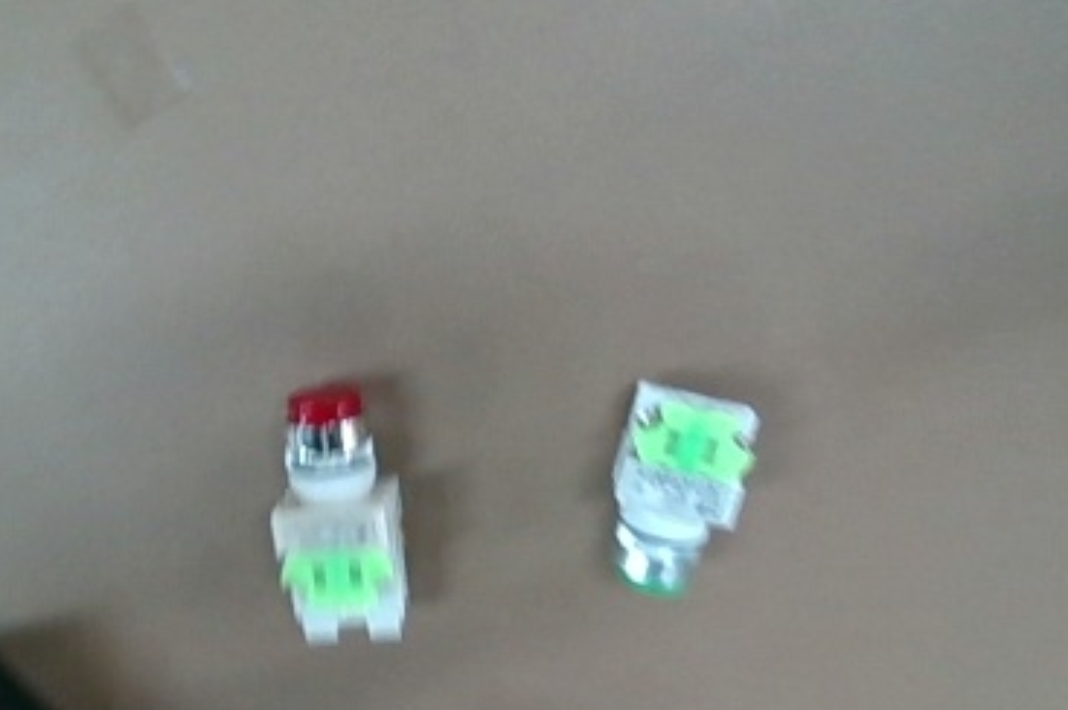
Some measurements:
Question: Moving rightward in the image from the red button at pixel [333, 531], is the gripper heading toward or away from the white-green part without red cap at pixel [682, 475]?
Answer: toward

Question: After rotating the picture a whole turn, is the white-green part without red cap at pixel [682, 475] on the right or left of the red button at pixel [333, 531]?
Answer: right

